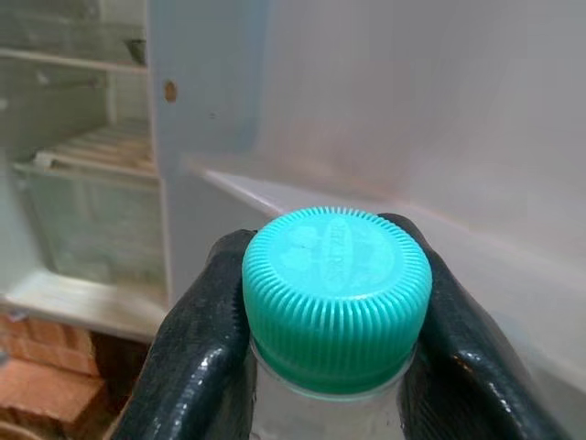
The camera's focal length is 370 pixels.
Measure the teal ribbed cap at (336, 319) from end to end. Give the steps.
Real size ≈ 3.4 cm
Endpoints: (336, 208), (336, 393)
Size in pixels = 393 - 208 = 185 px
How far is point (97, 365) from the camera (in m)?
0.705
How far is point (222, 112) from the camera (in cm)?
27.7
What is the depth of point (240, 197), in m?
0.257
